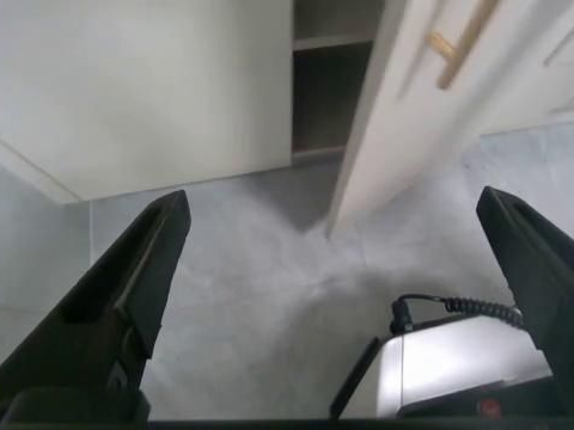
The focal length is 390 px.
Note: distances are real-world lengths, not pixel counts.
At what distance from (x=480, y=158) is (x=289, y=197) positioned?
18.21 inches

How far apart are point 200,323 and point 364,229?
0.388 meters

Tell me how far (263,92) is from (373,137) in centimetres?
22.1

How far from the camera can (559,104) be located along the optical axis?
752 millimetres

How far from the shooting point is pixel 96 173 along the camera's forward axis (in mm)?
657

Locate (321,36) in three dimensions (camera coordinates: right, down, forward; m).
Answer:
(0.041, -0.219, 0.481)

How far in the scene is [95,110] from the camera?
516 mm

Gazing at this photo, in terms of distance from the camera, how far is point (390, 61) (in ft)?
0.931

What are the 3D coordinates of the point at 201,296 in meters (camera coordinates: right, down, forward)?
(-0.172, 0.165, 0.794)

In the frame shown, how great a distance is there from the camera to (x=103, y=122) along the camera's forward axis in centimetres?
53.9

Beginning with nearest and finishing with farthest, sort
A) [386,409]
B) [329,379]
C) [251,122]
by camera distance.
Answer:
[386,409]
[251,122]
[329,379]

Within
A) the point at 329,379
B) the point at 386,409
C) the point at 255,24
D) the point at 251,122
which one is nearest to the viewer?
the point at 255,24

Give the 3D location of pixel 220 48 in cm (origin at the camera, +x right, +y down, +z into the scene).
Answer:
(-7.7, -19.3, 46.0)

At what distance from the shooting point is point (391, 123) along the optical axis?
384 mm

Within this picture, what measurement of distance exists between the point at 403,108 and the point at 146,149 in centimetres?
41.3

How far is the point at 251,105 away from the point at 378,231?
41.5cm

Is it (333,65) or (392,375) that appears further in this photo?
(333,65)

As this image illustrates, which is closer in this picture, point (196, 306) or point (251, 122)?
point (251, 122)

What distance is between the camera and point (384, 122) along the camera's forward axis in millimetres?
373

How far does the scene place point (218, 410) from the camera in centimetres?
72.4

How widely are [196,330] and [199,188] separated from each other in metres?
0.300

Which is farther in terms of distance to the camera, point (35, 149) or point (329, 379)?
point (329, 379)

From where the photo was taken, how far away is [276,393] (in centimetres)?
73.1
